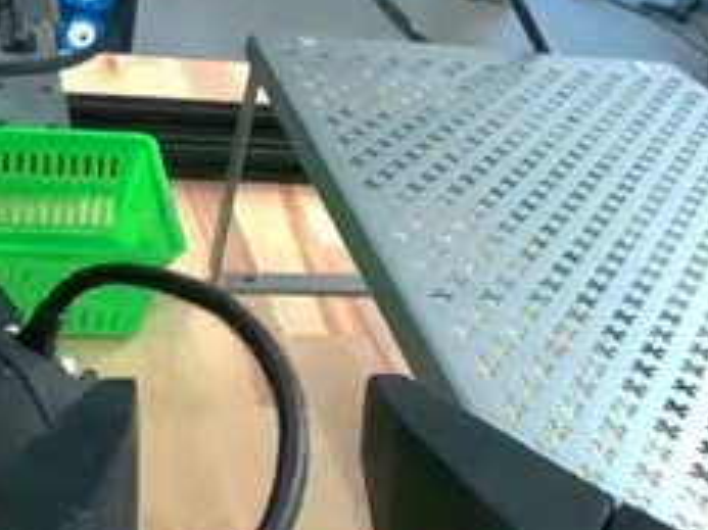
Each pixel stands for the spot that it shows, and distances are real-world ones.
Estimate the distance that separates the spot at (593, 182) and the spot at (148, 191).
The straight-line distance between the spot at (593, 182) and the spot at (148, 191) is 215 mm.
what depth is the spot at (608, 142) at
The depth at the spot at (608, 142) is 424 mm.
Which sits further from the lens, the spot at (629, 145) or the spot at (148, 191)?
Between the spot at (148, 191) and the spot at (629, 145), the object deeper in the scene is the spot at (148, 191).
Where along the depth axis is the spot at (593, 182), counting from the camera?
The estimated depth of the spot at (593, 182) from the camera is 389 mm.
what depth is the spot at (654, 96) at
The depth of the spot at (654, 96) is 483 mm.
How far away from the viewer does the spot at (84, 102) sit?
The picture puts the spot at (84, 102) at a depth of 617 mm.
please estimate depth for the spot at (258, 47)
The distance from the camera to the spot at (258, 47) is 435 mm.
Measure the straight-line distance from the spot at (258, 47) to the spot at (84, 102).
The spot at (258, 47) and the spot at (84, 102) are 223 mm apart.
